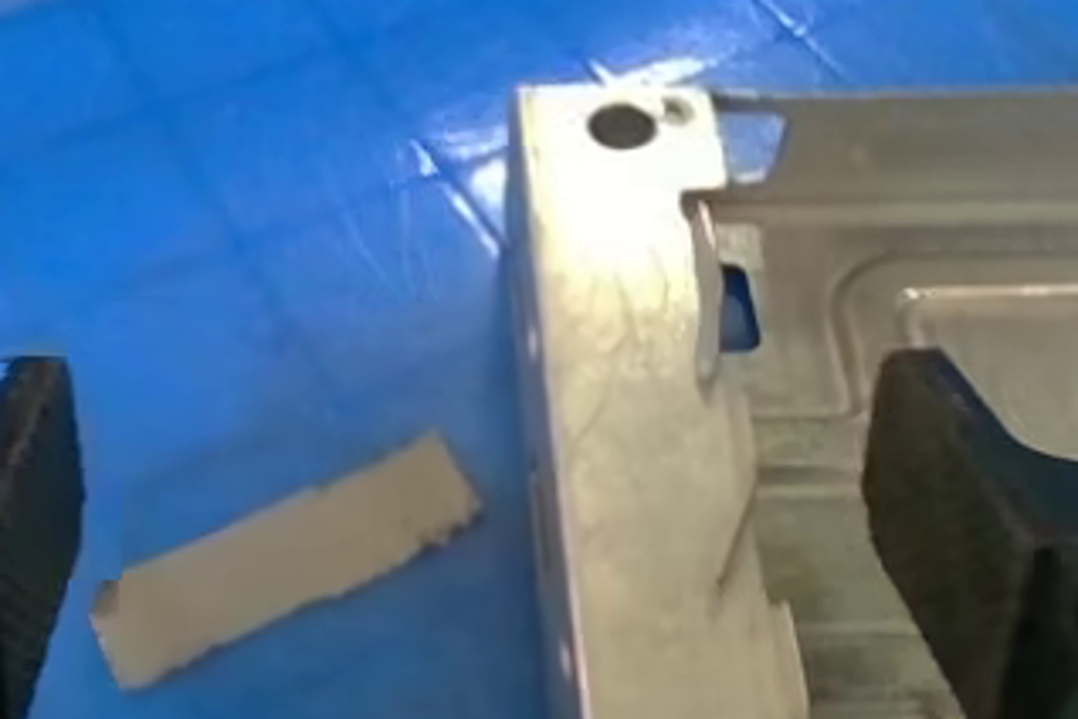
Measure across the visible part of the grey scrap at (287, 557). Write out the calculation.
Actual span: about 7.3 cm
Opposite edges: (99, 646), (467, 473)
Span in the image = sqrt((467 - 99)^2 + (646 - 473)^2) = 407 px
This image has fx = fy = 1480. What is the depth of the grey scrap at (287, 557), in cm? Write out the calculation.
Depth = focal length * actual span / span in the image = 1480 * 7.3 / 407 = 26.5 cm
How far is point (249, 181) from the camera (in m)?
0.327
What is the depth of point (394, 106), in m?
0.341
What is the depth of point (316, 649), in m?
0.256
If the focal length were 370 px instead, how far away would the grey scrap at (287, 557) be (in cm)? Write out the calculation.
Depth = focal length * actual span / span in the image = 370 * 7.3 / 407 = 6.6 cm
